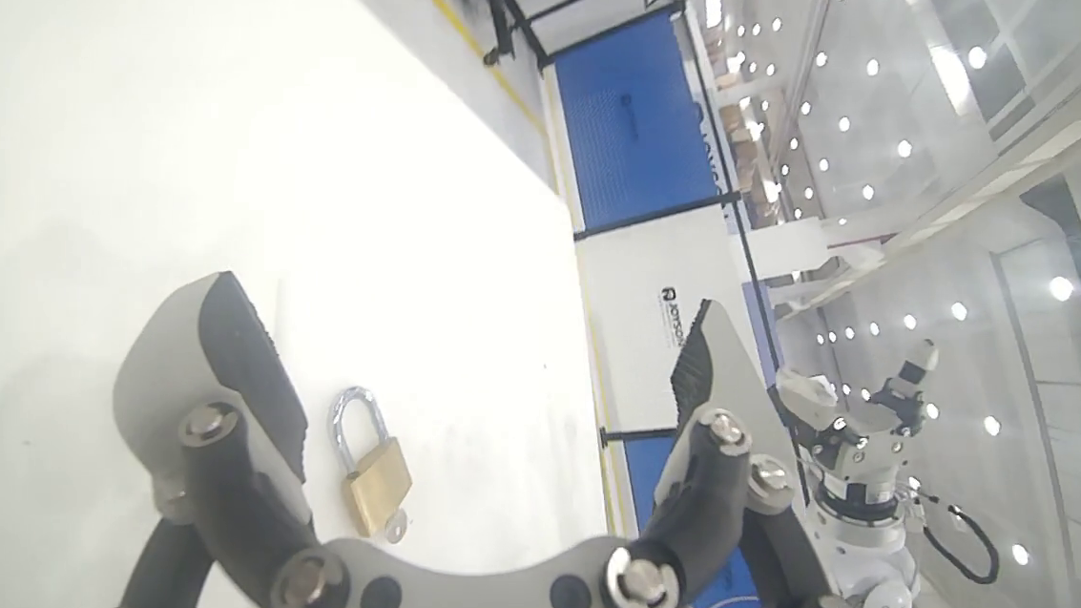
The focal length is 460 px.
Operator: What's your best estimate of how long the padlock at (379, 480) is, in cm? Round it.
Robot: About 9 centimeters.
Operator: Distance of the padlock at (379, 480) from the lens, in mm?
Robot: About 267 millimeters.
